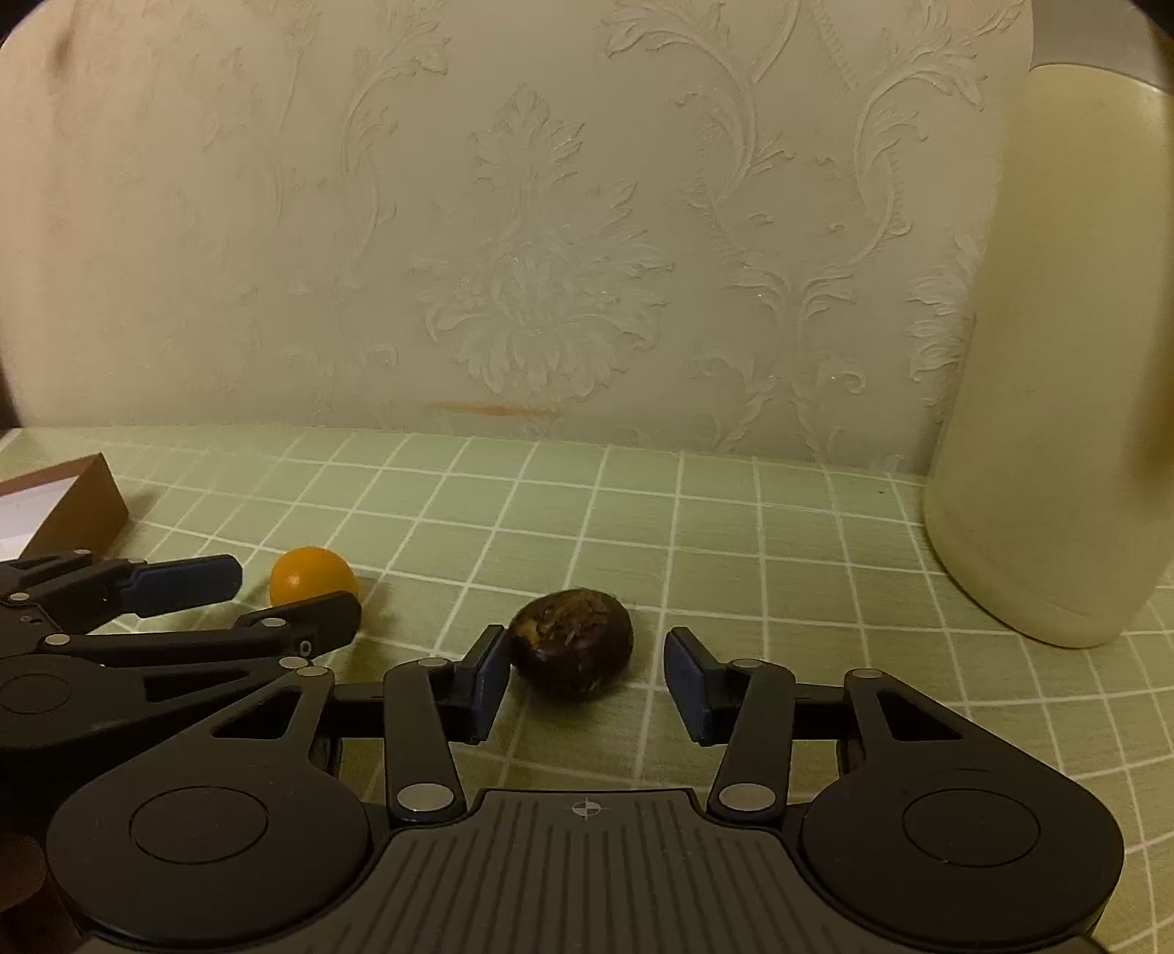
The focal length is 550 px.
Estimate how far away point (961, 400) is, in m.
0.19
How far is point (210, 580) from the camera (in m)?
0.17
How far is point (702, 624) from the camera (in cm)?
19.0
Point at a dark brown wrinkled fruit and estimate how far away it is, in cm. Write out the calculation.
Pixel: (573, 643)
Opposite edges: (565, 590), (580, 700)
Apparent size = sqrt((580 - 565)^2 + (700 - 590)^2) = 111 px
Physical size: about 3.4 cm
Distance from the camera = focal length * physical size / apparent size = 550 * 3.4 / 111 = 16.8 cm
